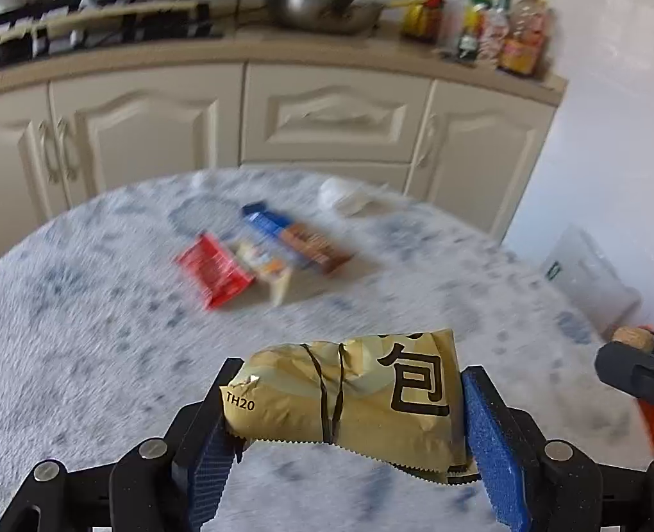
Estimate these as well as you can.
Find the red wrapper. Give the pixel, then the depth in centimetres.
215,269, 29cm

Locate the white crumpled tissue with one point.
349,199

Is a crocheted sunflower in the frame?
Nope.

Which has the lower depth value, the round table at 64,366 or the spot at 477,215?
round table at 64,366

